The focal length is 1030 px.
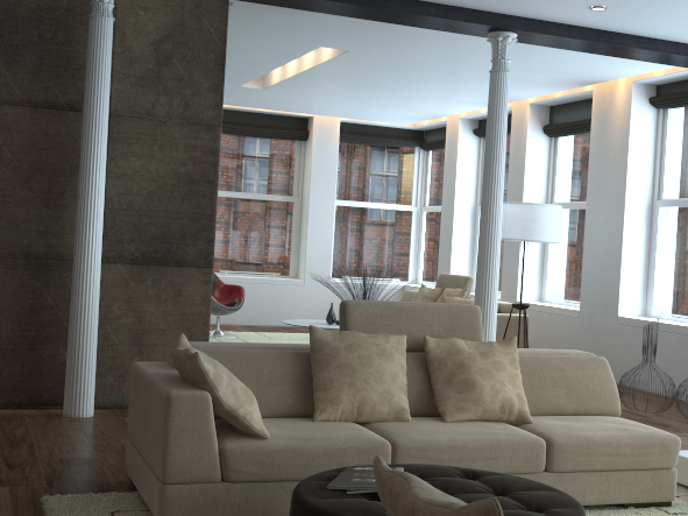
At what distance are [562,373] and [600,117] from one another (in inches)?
224

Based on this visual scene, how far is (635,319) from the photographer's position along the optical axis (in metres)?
9.86

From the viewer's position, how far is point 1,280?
689 centimetres

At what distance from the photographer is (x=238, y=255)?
48.3ft

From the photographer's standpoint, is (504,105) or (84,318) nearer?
(84,318)

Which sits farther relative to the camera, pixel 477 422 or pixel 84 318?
pixel 84 318

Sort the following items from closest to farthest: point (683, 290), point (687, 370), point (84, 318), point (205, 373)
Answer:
point (205, 373)
point (84, 318)
point (687, 370)
point (683, 290)

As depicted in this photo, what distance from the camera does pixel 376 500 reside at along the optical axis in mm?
3636

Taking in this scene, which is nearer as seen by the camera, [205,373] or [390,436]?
[205,373]

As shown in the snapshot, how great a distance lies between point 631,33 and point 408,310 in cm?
379

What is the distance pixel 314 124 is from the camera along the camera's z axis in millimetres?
14684

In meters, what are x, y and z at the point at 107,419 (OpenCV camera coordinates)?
(-1.52, 1.05, 6.75)

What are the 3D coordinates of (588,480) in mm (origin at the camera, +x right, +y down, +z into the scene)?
(1170, 1064, 4892)

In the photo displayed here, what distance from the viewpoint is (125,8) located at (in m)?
7.10

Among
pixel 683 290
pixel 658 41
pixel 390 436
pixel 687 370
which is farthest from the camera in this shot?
pixel 683 290

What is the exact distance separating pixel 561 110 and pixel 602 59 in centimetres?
280

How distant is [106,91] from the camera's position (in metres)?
6.80

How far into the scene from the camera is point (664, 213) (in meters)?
10.0

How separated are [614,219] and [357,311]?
5721mm

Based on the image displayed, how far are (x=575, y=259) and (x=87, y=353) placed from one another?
640 centimetres

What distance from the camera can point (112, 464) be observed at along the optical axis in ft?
18.0

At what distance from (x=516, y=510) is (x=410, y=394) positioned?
172cm

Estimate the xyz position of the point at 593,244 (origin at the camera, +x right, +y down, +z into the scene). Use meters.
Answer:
(2.59, -0.15, 10.60)
